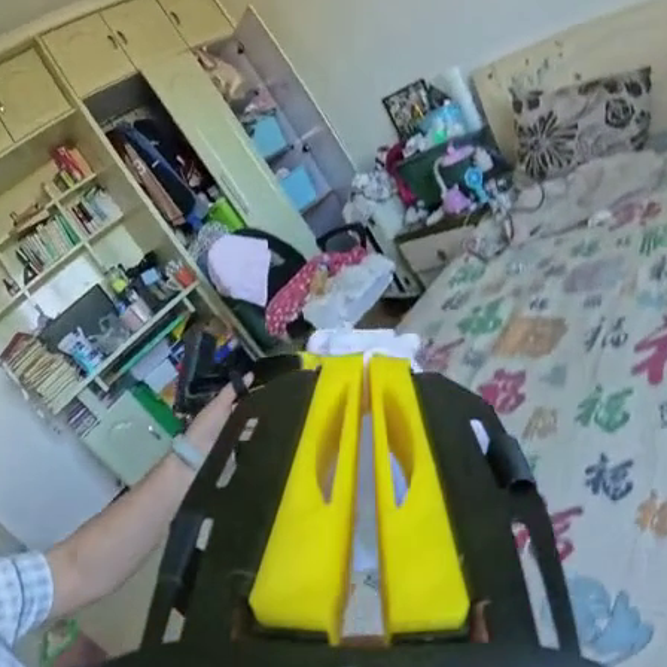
depth from camera for the point at 331,73
1. 369 cm 2. 210 cm
2.
Quick check: how far is the point at 240,183 from the point at 454,148?
1. 125 cm 2. 358 cm 3. 605 cm 4. 212 cm
1.
Tell which is farther away: the point at 97,362 or the point at 466,489.
1. the point at 97,362 2. the point at 466,489
1.
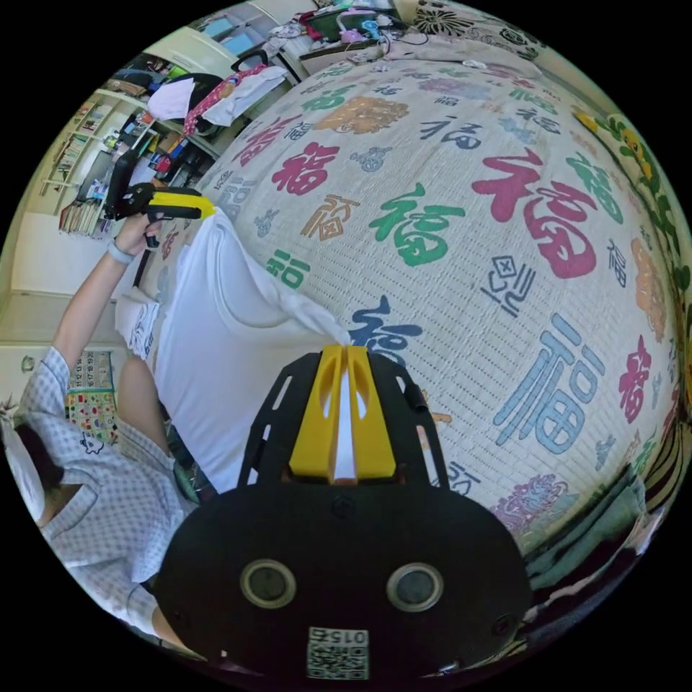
depth from camera for the point at 232,186
1. 10 cm 2. 30 cm 3. 17 cm
2.
Quick check: how far is the point at 336,225 from the point at 324,210?
1. 6 cm 2. 4 cm 3. 18 cm 4. 11 cm
2.
Tell which is farther away: the point at 324,210 or the point at 465,403.
1. the point at 324,210 2. the point at 465,403
1.
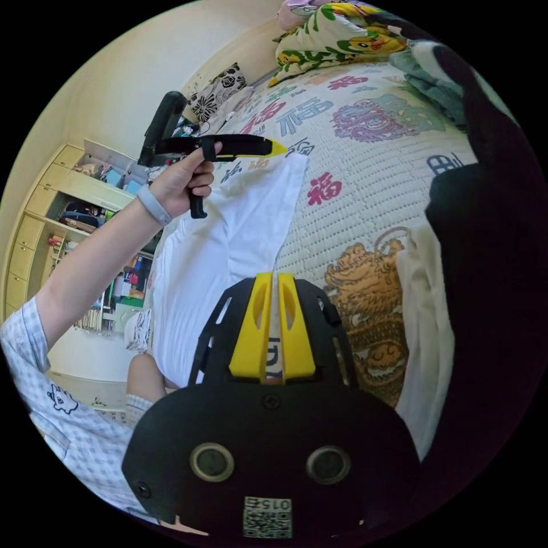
depth from camera for the point at 164,359
1. 24 cm 2. 34 cm
2.
Quick check: how far is the point at 143,273 from the point at 249,320?
1. 503 cm 2. 236 cm 3. 1072 cm 4. 2287 cm
2.
Tell which is farther away: the point at 338,402 or the point at 239,306.
1. the point at 338,402 2. the point at 239,306
2.
